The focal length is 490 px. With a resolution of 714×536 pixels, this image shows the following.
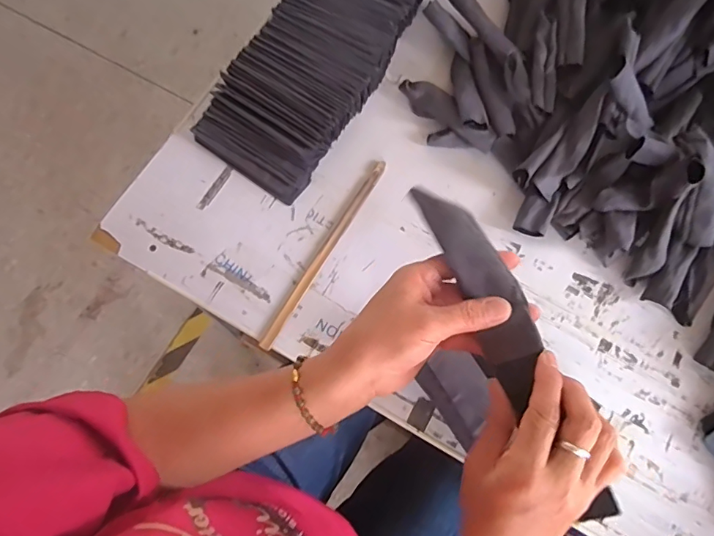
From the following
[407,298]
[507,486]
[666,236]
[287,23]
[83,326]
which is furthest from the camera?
[83,326]

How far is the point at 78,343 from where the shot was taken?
1.309m

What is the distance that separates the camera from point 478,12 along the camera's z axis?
649mm

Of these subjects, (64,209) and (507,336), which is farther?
(64,209)

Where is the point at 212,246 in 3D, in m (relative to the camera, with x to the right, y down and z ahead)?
(-0.171, -0.025, 0.589)

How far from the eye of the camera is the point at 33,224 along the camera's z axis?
1.414m

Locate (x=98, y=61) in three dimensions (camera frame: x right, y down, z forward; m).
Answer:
(-0.869, -0.695, 1.680)

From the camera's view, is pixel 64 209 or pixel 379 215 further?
pixel 64 209

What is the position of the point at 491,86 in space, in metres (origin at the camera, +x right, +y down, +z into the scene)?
(0.173, -0.233, 0.631)

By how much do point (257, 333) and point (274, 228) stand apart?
12.8 cm

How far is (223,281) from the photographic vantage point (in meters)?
0.578

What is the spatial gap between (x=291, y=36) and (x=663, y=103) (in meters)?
0.497

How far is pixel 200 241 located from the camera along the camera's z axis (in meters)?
0.591

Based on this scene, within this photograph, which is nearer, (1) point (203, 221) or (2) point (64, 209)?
(1) point (203, 221)

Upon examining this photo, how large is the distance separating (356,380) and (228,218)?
33.6 centimetres

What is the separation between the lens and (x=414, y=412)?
0.538 m

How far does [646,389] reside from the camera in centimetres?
55.2

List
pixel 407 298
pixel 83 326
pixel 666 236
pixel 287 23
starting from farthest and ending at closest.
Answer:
pixel 83 326
pixel 287 23
pixel 666 236
pixel 407 298

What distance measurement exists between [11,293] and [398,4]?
4.273ft

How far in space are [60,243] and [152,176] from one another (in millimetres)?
974

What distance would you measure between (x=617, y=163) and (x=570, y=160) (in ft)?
0.210

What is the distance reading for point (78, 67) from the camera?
5.469 ft

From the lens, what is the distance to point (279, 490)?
458 mm
